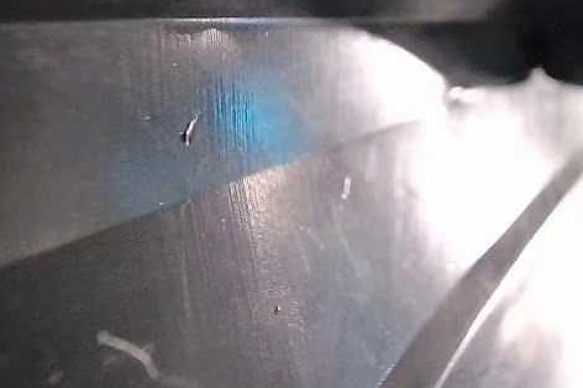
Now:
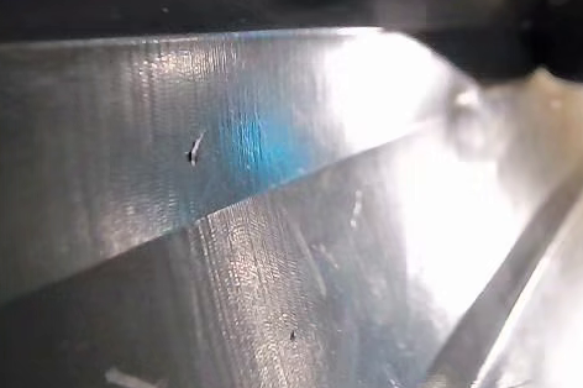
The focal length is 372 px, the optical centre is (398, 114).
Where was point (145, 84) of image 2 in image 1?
moved
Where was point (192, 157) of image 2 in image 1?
moved
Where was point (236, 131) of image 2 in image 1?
moved
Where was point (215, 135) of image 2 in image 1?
moved
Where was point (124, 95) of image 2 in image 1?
moved
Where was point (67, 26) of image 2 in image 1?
on the gripper
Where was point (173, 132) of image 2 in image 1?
moved
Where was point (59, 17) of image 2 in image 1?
on the gripper
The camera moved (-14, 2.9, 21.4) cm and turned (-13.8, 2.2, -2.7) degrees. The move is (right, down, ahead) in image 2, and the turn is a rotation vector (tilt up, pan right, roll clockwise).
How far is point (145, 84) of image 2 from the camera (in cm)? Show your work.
Same point in image 1: it moved, so can't triangulate
Estimated depth ≈ 6.9 cm
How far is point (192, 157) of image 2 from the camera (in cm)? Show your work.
Same point in image 1: it moved, so can't triangulate
Estimated depth ≈ 7.2 cm
